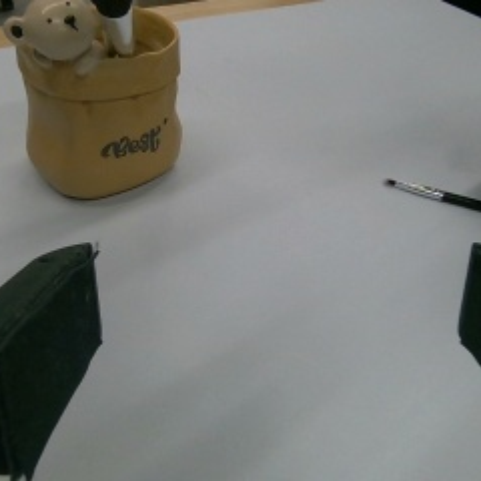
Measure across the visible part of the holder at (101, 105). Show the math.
Real size: about 7.1 cm
Edges: (29, 100), (175, 100)
Size in the image = 175 - 29 = 146 px
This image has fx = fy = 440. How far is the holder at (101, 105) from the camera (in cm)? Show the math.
Distance from the camera = focal length * real size / size in the image = 440 * 7.1 / 146 = 21.4 cm
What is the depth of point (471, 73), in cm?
42.3
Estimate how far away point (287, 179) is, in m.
0.274
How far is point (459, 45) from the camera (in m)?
0.474
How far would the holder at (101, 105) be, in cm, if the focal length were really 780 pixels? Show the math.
Distance from the camera = focal length * real size / size in the image = 780 * 7.1 / 146 = 37.9 cm
